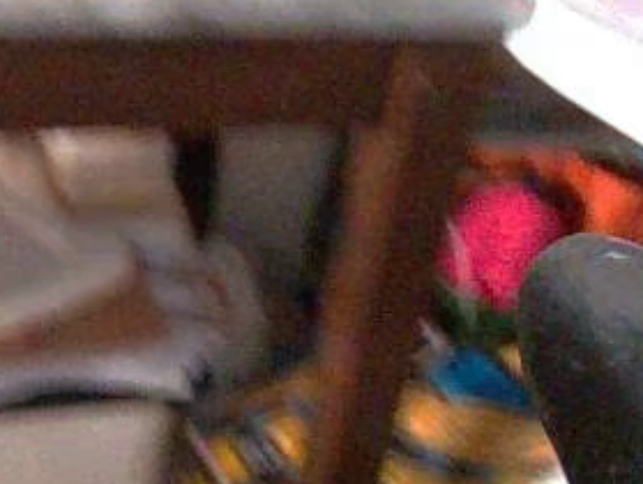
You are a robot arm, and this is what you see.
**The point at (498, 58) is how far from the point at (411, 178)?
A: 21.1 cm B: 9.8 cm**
B

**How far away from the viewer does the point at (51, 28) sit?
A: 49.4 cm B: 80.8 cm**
A

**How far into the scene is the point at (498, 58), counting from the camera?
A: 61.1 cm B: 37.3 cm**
A

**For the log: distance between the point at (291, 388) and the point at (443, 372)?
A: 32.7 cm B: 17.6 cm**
B

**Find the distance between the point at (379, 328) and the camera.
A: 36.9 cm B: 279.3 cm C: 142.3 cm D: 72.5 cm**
D

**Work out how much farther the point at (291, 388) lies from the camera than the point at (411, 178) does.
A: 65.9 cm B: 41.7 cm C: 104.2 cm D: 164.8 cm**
B

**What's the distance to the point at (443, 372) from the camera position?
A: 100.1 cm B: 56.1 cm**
A

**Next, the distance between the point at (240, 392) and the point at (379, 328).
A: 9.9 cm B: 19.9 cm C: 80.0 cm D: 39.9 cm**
D

